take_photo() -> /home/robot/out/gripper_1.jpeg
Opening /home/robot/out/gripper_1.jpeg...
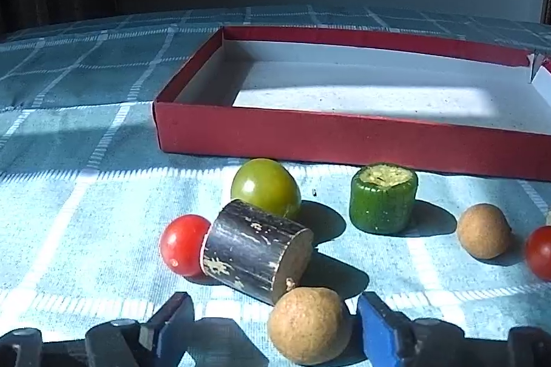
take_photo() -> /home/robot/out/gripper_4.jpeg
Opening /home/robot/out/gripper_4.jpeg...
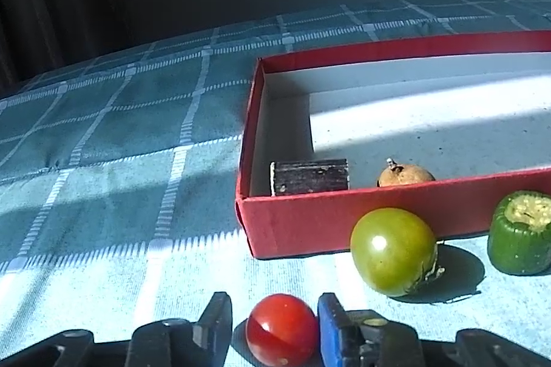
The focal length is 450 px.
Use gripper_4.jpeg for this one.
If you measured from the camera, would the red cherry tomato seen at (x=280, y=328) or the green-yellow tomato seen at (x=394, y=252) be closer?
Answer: I'd say the red cherry tomato.
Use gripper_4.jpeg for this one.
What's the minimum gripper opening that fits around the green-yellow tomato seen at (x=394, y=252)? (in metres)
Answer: Roughly 0.031m.
